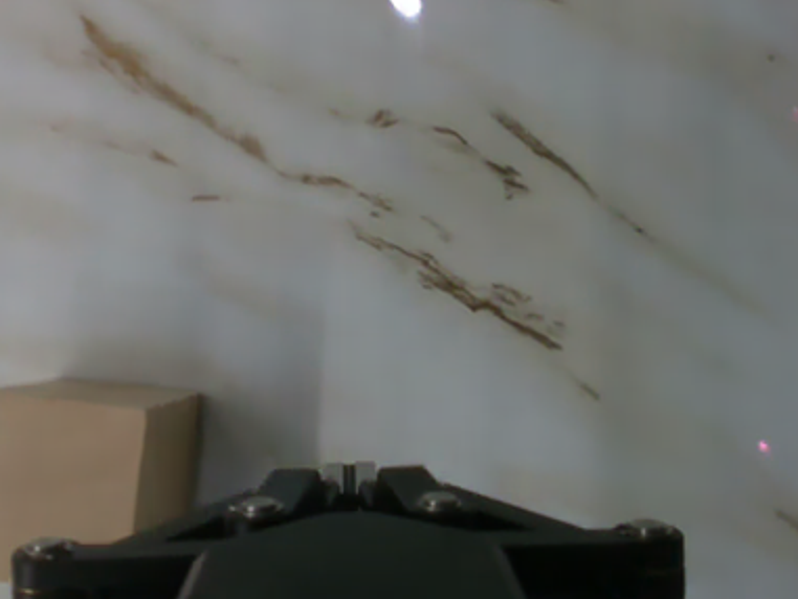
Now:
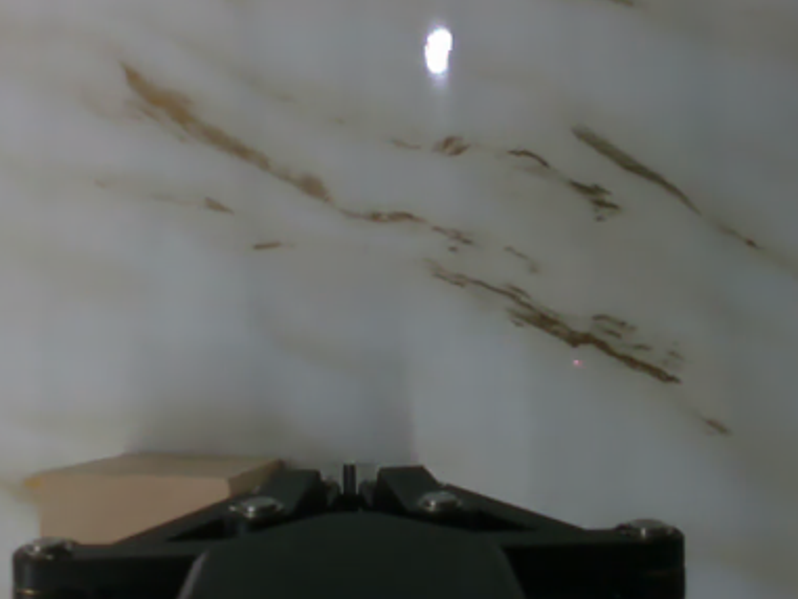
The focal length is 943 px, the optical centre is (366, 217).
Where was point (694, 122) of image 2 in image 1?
[602, 116]
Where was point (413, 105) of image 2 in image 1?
[351, 78]
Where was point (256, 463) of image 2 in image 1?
[178, 396]
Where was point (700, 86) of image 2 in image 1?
[611, 83]
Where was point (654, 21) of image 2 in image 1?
[576, 19]
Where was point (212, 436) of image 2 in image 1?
[141, 368]
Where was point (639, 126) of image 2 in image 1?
[553, 116]
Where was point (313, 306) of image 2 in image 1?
[242, 257]
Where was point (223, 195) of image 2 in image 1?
[167, 148]
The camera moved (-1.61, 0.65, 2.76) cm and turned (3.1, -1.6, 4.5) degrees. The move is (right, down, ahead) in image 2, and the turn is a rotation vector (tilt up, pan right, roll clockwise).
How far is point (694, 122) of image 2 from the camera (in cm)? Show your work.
In image 1: (602, 116)
Lens distortion: small
Corrected for the turn = (602, 116) rotated by (-3.1, 1.6, -4.5) degrees = (622, 148)
Parallax in x = 622 - 694 = -72 px
Pixels from centre = 622 - 366 = 256 px
Depth = (focal length * move right - pixels from centre * move ahead) / parallax = (943 * (-1.61) - 256 * 2.76) / (-72) = (-1518.23 - 706.56) / (-72) = -2224.79 / (-72) = 30.9 cm
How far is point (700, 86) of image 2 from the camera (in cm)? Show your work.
In image 1: (611, 83)
Lens distortion: small
Corrected for the turn = (611, 83) rotated by (-3.1, 1.6, -4.5) degrees = (628, 114)
Parallax in x = 628 - 700 = -72 px
Pixels from centre = 628 - 366 = 262 px
Depth = (focal length * move right - pixels from centre * move ahead) / parallax = (943 * (-1.61) - 262 * 2.76) / (-72) = (-1518.23 - 723.12) / (-72) = -2241.35 / (-72) = 31.1 cm
